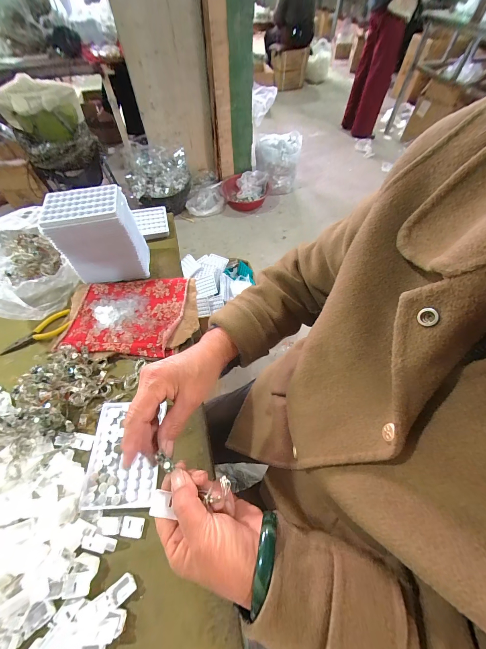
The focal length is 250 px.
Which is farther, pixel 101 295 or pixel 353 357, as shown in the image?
pixel 101 295

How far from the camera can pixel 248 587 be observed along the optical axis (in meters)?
0.188

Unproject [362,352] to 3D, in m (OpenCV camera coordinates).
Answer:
(0.108, 0.025, 0.225)

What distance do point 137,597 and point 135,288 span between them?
17.37 inches

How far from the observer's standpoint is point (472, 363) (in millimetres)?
157

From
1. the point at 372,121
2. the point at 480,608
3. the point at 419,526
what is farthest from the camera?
the point at 372,121

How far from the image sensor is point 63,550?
282mm

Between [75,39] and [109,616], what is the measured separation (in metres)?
2.421

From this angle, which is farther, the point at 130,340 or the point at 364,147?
the point at 364,147

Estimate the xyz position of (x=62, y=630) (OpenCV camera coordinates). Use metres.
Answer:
(-0.185, 0.313, 0.256)

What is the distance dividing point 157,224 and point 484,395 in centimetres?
62.1

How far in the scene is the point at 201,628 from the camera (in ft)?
0.870

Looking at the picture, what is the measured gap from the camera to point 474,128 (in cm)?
17.5

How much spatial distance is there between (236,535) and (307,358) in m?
0.170

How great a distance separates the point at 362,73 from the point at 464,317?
2.352 meters

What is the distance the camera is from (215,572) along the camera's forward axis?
190 mm

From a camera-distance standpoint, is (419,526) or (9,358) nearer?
(419,526)

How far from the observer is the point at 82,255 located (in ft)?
1.481

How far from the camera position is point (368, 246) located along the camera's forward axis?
0.703 ft

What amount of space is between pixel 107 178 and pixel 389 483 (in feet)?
6.638

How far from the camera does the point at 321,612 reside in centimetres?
18.1

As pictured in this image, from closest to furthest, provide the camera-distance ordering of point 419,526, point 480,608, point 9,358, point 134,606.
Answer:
point 480,608, point 419,526, point 134,606, point 9,358

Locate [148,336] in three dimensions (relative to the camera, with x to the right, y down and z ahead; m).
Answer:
(-0.165, 0.021, 0.433)
